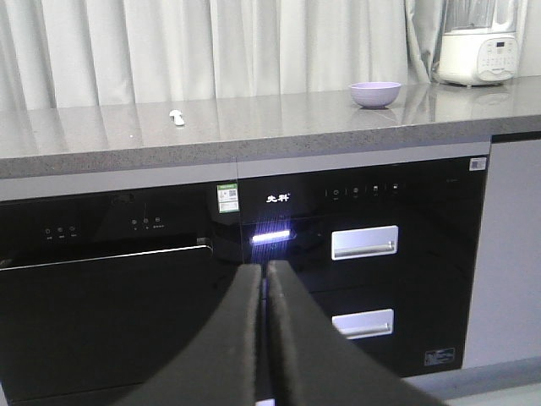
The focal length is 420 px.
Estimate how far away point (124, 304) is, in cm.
95.1
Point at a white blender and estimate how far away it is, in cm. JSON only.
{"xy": [479, 46], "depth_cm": 131.0}
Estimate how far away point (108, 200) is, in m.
0.879
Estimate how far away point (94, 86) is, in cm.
140.9
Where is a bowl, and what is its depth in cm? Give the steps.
Pixel: (373, 95)
Edge pixels: (351, 95), (397, 95)
Apparent size = 397 - 351 = 46 px
True size ≈ 11.6 cm
Depth = focal length · true size / apparent size = 420 · 11.6 / 46 = 105.9 cm
